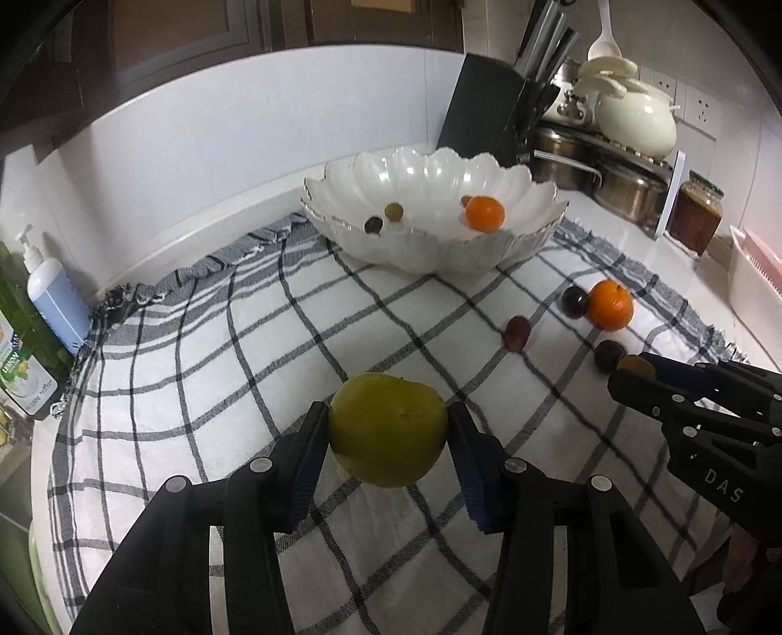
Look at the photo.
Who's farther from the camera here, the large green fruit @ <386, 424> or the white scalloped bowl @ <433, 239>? the white scalloped bowl
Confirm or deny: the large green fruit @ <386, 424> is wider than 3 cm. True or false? true
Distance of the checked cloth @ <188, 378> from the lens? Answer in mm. 209 mm
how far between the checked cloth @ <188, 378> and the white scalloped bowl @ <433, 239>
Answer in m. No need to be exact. 0.22 m
